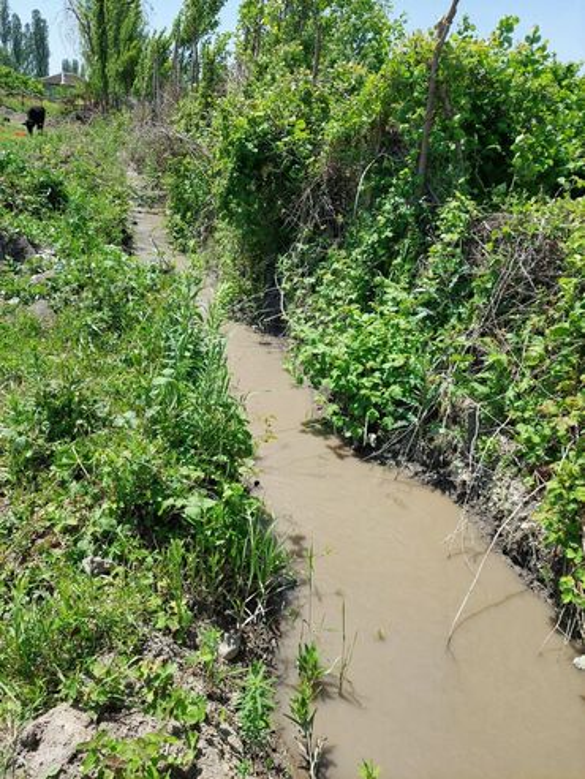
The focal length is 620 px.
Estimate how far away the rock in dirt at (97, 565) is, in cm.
325.4
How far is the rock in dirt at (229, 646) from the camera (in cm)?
314.1
